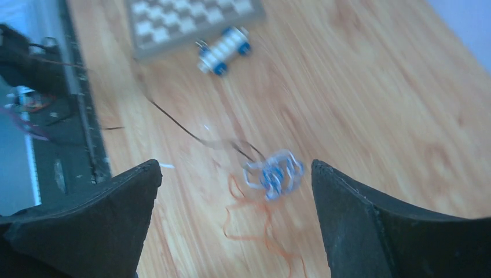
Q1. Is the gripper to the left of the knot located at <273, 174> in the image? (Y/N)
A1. Y.

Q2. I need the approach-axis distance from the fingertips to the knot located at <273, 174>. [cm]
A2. 15.0 cm.

